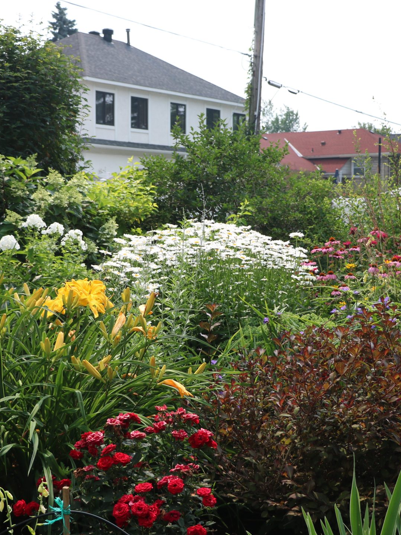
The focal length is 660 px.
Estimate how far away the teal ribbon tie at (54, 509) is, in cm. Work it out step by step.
Endpoints: (60, 498), (43, 525)
Real size ~ 9.9 cm
Apparent size = sqrt((60 - 43)**2 + (525 - 498)**2) = 32 px
Depth = focal length * real size / apparent size = 660 * 9.9 / 32 = 204.2 cm
